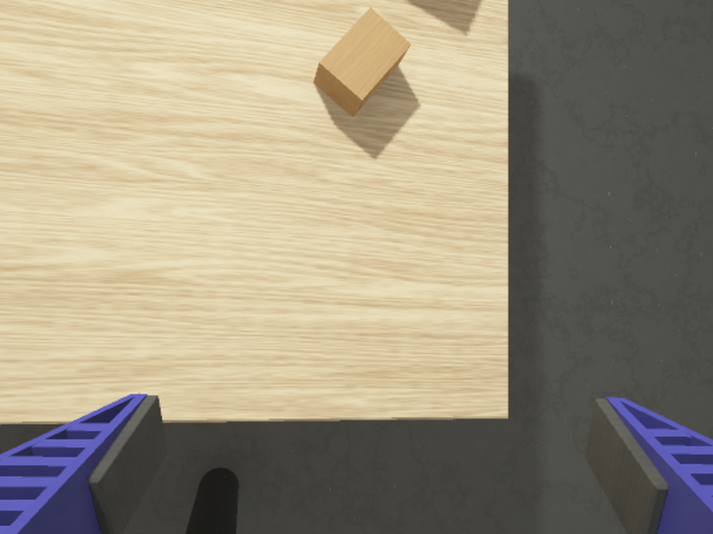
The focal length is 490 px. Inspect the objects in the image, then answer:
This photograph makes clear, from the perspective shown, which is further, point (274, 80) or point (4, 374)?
point (274, 80)

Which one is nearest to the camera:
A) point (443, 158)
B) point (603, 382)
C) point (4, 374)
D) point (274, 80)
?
point (4, 374)

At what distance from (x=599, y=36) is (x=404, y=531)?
154.3 centimetres

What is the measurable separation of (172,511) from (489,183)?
1.094 metres

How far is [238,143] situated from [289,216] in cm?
6.6

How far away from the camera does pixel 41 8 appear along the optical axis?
0.349m

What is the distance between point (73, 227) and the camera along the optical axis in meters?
0.342

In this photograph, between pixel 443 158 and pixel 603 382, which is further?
pixel 603 382

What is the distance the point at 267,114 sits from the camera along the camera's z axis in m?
0.377

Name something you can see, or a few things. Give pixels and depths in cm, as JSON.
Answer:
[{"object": "block", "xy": [360, 62], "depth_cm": 36.2}]

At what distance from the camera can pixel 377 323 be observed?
0.381m

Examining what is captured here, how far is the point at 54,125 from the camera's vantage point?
1.130ft

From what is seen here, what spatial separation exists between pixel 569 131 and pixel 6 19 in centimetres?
143.6

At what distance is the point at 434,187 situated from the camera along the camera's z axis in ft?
1.317

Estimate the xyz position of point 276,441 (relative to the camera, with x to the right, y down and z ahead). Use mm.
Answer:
(-191, 418, 1200)

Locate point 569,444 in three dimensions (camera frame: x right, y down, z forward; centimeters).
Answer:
(58.8, 48.8, 136.4)

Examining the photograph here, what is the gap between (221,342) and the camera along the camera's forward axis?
356mm

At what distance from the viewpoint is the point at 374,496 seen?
1.238 meters
